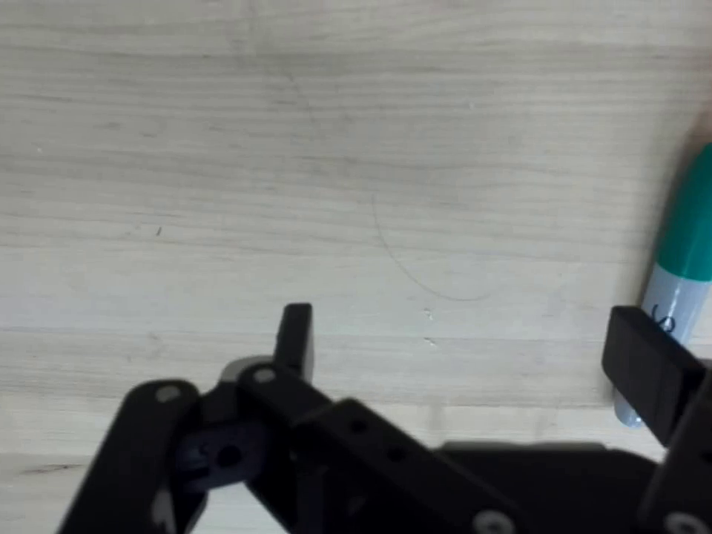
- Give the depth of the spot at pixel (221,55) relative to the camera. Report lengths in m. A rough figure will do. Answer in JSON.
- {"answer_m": 0.19}
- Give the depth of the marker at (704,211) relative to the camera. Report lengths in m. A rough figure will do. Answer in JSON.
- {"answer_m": 0.20}
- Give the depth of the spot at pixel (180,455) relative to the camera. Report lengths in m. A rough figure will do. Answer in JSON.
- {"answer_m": 0.10}
